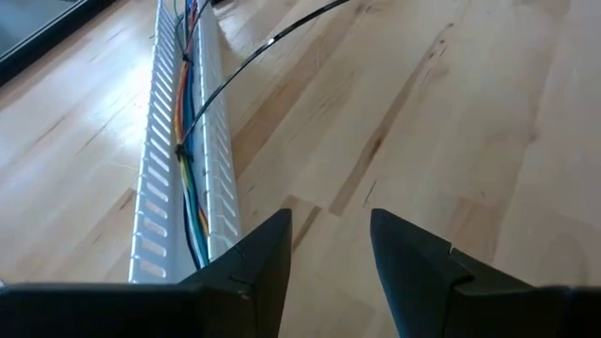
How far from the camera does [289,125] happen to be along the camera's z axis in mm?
260

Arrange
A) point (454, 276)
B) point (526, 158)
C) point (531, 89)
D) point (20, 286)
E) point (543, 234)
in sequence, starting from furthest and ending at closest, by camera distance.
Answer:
point (531, 89) > point (526, 158) > point (543, 234) > point (454, 276) > point (20, 286)

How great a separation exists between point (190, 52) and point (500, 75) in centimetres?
28.6

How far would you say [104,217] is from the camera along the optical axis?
24.5 centimetres

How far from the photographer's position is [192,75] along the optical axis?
0.30 m

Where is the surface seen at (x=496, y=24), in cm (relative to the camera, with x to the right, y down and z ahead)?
(17.8, -13.5, 27.7)

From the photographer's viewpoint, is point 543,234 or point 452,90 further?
point 452,90

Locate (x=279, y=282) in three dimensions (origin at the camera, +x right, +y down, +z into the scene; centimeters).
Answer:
(-0.6, 2.9, 8.0)

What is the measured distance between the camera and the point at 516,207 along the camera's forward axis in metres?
0.18

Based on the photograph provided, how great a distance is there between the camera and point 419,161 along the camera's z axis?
21.5 centimetres

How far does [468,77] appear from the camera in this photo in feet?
0.82

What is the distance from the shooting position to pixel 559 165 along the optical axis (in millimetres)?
194

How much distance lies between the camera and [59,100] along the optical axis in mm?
355

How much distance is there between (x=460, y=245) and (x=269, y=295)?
5.93 inches

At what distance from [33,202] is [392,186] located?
311mm

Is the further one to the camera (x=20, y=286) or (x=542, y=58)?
(x=542, y=58)

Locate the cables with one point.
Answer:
(188,178)
